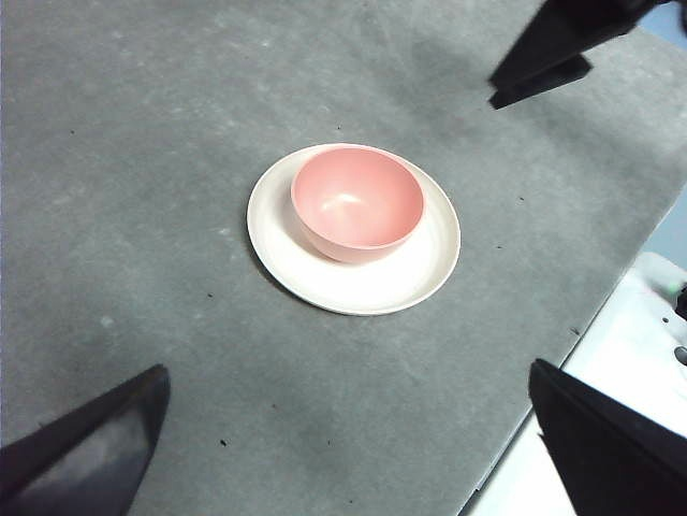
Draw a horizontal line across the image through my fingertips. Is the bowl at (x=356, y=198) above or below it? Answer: above
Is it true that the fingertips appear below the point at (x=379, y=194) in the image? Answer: yes
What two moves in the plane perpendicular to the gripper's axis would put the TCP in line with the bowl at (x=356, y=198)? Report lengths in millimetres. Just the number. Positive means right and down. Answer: (4, 43)
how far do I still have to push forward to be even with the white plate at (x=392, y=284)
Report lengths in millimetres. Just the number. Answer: 300
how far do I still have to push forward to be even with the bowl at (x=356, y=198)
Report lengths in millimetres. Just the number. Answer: 373
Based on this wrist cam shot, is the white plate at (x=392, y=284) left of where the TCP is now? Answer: no
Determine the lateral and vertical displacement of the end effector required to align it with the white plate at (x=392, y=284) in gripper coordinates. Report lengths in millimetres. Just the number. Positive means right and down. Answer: (36, 105)
